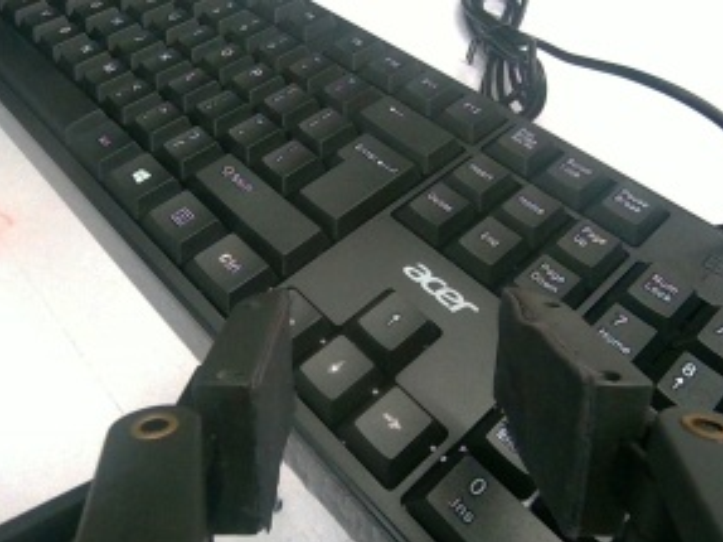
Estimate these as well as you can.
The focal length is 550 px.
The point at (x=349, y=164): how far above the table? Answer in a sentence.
It's 2.3 cm up.
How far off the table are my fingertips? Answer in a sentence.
The drop is 4.1 cm.
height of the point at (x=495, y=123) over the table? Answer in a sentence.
Its height is 2.3 cm.
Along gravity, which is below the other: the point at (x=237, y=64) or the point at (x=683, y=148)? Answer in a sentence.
The point at (x=683, y=148) is lower.
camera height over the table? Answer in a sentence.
The camera is at 13.6 cm.
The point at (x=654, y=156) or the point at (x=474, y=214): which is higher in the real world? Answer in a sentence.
The point at (x=474, y=214) is higher.
